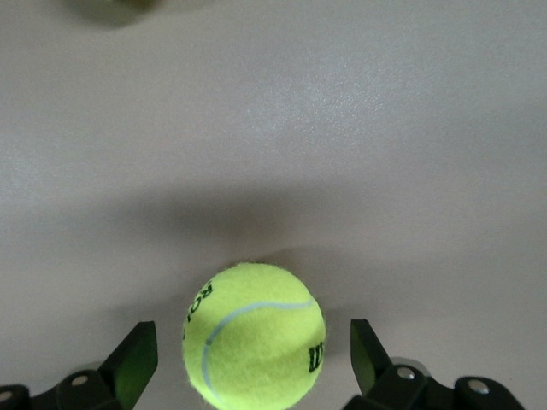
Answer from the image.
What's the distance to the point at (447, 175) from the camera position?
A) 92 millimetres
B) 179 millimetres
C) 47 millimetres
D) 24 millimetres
B
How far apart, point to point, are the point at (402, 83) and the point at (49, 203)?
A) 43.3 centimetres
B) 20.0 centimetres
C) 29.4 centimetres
B
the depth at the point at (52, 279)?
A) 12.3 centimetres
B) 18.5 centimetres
B
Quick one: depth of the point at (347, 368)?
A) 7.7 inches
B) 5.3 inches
A
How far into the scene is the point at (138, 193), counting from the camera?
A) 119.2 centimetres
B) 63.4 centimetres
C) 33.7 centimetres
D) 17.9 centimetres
D
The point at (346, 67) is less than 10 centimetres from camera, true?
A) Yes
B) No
B
